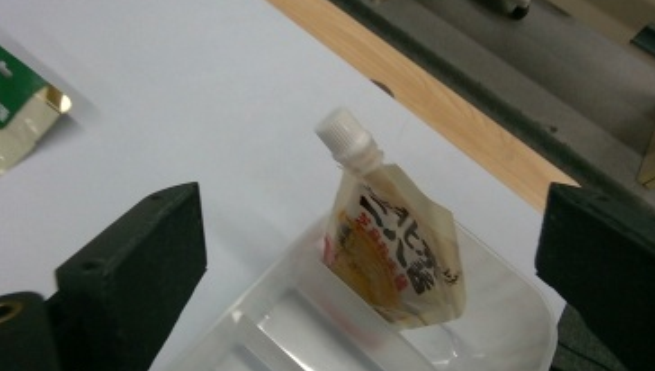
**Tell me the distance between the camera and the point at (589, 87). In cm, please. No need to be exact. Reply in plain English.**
The depth is 151 centimeters.

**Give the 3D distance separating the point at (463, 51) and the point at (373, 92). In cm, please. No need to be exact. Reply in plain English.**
Looks like 124 centimeters.

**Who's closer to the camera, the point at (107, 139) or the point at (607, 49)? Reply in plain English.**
The point at (107, 139) is in front.

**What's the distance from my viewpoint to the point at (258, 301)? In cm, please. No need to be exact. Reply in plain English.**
About 25 centimeters from the camera.

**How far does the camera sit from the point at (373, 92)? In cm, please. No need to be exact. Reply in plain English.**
Estimated at 40 centimeters.

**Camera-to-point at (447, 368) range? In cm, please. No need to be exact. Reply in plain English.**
Roughly 27 centimeters from the viewpoint.

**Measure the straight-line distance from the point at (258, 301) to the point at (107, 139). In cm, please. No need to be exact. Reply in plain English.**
Close to 18 centimeters.

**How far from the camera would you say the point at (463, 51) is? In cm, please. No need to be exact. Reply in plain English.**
Depth: 146 centimeters.

